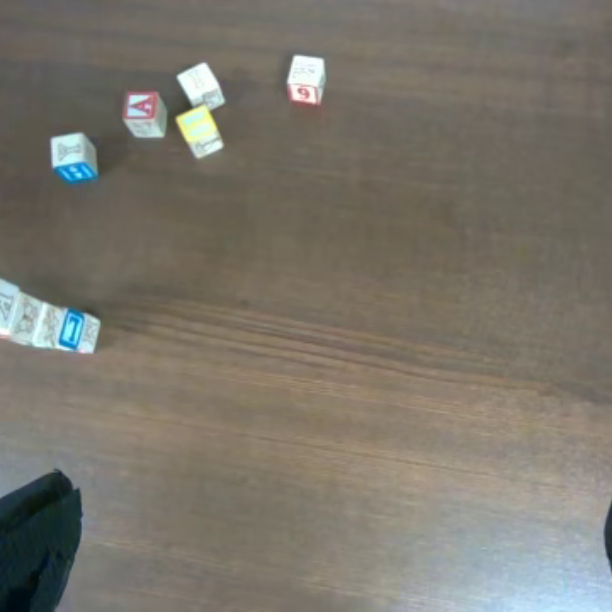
> For my lab report, what is the width of the block located at (143, 107)?
1.5 inches.
> please estimate depth for the block located at (143, 107)
20.1 inches.
